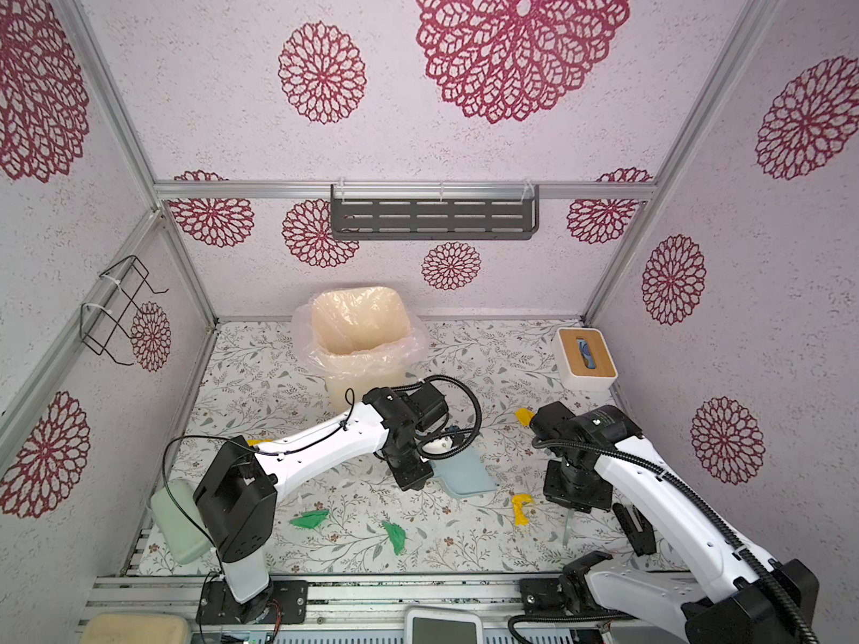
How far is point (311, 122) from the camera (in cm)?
84.1
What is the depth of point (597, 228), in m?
1.058
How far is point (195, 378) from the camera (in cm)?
114.7
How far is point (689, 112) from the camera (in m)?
0.831
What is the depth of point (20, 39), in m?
0.613
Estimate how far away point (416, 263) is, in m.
1.141
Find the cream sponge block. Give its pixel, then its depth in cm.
(169, 628), 69.9 cm
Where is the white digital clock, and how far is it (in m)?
(424, 624), 0.700 m
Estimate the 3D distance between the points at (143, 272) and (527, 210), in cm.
88.0
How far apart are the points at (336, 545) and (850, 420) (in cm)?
86.8
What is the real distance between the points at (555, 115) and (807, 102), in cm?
38.6
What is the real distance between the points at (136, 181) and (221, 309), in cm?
43.1
